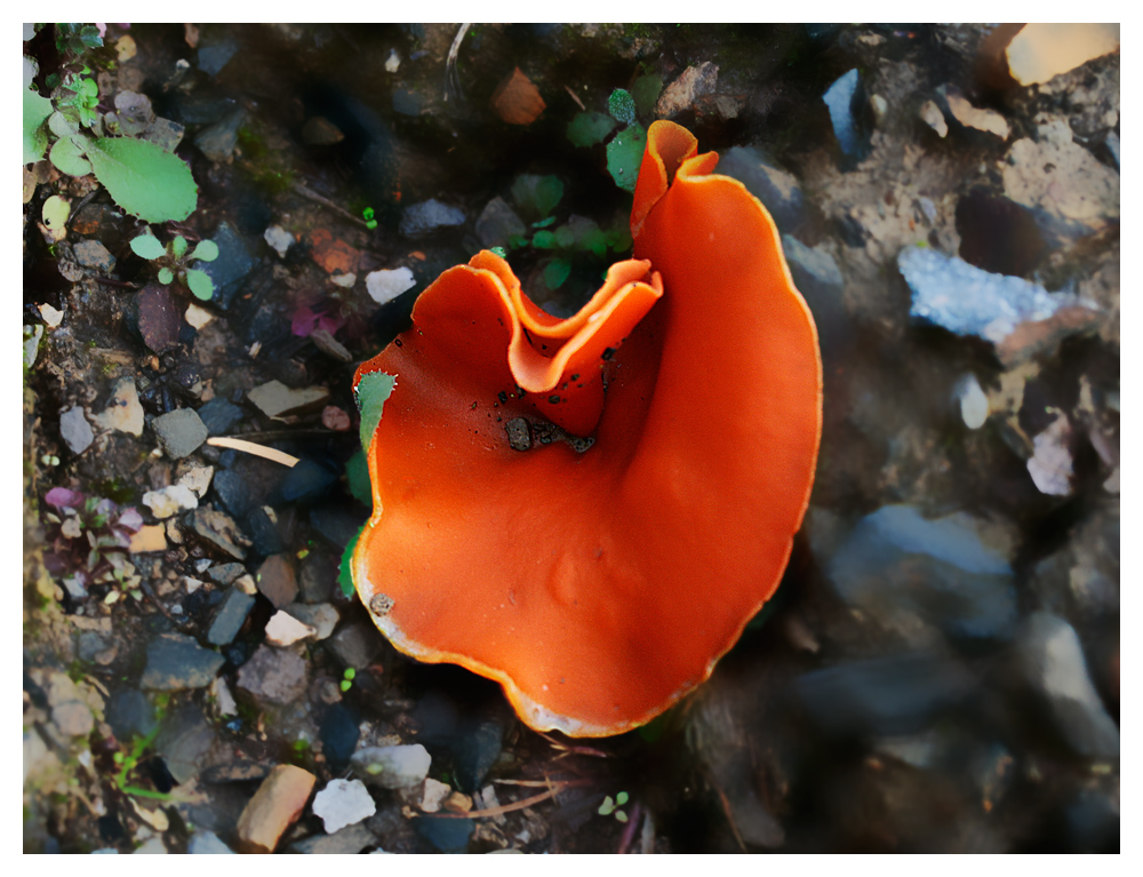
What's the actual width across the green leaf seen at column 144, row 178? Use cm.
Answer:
Approx. 0.9 centimetres.
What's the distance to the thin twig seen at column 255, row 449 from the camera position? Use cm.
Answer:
Approx. 11.5 centimetres.
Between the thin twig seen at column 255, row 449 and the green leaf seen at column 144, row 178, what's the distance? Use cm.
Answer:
Approx. 3.8 centimetres.
